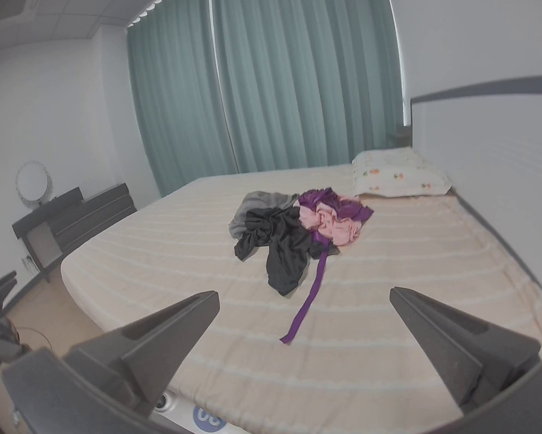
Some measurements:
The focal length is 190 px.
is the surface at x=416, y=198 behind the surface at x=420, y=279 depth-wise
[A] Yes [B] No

A

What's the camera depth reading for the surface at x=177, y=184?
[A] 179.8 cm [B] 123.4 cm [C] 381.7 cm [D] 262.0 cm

D

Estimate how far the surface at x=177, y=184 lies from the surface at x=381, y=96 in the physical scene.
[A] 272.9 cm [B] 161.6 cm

A

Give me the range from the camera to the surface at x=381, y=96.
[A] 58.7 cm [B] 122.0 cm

B

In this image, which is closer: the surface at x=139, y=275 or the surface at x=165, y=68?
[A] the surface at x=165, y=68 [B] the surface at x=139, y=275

B

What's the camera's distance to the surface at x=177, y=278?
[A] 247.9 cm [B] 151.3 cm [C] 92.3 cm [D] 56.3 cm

D

